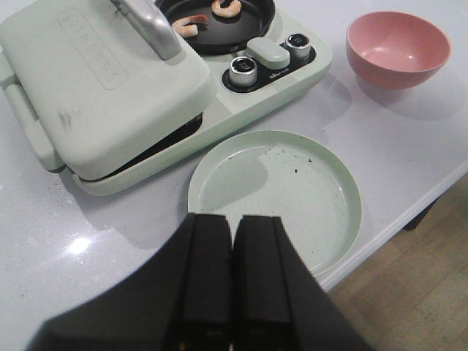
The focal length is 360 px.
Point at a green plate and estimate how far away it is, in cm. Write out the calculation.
Pixel: (285, 194)
Edges: (204, 156), (360, 229)
Apparent size = √((360 - 204)² + (229 - 156)²) = 172 px
True size ≈ 18.4 cm
Depth = focal length × true size / apparent size = 360 × 18.4 / 172 = 38.5 cm
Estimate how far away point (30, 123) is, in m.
0.361
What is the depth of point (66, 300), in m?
0.342
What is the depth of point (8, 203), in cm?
40.1
